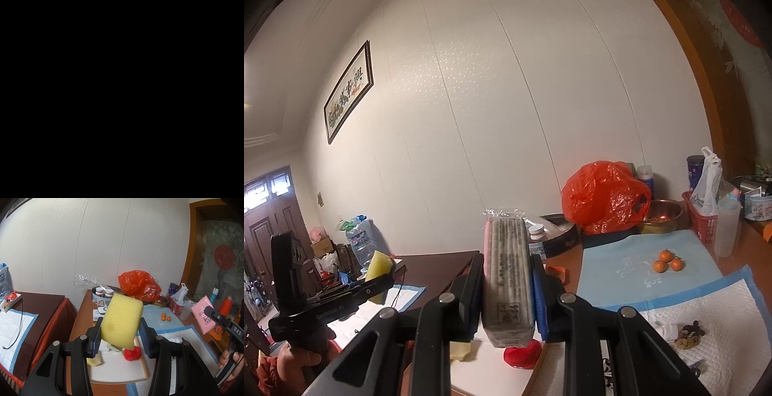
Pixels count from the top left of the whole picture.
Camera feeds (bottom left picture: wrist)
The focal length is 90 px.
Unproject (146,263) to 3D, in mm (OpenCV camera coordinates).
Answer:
(251, -333, 841)

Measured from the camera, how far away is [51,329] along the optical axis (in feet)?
1.514

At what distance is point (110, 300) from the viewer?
2.067 ft

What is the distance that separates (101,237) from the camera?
67.3 centimetres

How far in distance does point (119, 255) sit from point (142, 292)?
15.28 inches

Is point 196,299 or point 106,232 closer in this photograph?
point 106,232

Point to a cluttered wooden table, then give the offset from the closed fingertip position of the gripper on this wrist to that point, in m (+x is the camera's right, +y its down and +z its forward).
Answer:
[85,307], offset (-0.235, 0.032, 0.457)

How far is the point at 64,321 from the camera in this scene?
0.700 meters

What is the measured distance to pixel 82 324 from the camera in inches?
17.62

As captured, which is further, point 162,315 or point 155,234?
point 155,234

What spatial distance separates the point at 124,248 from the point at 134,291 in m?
0.402

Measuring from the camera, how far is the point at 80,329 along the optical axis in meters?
0.413

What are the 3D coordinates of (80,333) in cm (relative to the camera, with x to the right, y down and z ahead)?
(-19.1, 16.8, 39.4)

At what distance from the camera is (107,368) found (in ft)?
0.877

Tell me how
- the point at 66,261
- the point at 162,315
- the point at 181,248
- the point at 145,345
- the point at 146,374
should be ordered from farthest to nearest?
the point at 181,248, the point at 66,261, the point at 162,315, the point at 146,374, the point at 145,345

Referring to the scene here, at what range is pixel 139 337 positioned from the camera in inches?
17.47

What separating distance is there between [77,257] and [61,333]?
0.656m

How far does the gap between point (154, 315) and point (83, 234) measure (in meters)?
0.878

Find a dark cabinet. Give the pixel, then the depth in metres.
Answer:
(44, 301), 0.649 metres
